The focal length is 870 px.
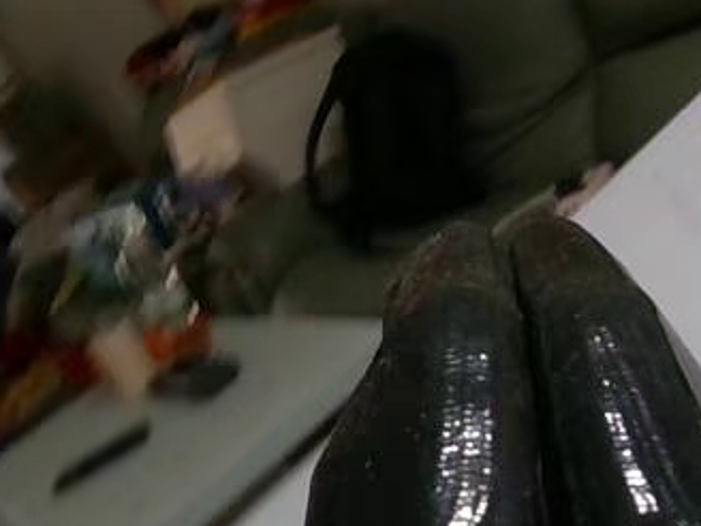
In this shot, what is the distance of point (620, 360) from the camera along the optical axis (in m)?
0.064

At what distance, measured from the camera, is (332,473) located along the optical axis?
0.064 meters

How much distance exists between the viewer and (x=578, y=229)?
0.089 metres

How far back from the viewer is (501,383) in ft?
0.212

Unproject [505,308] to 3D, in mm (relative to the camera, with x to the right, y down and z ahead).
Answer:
(13, 4, 71)

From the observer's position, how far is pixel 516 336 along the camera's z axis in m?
0.069

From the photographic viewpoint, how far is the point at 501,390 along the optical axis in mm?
64

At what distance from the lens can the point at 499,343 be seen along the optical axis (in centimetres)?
6.7

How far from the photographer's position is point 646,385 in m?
0.062

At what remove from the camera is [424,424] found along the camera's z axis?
6.2 cm
